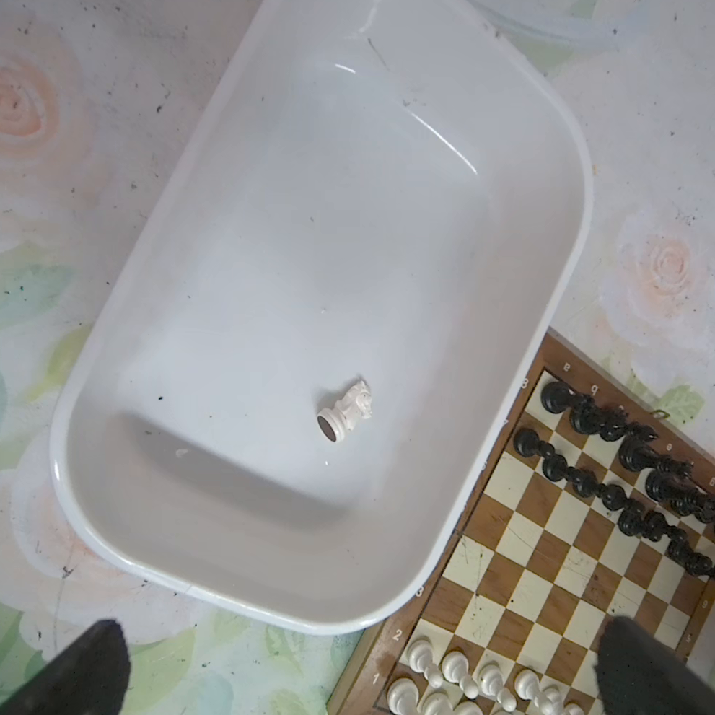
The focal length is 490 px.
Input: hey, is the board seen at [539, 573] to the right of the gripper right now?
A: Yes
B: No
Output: A
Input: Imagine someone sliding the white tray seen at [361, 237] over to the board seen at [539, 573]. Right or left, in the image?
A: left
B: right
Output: B
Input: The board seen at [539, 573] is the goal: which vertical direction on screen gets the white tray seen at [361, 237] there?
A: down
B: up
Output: A
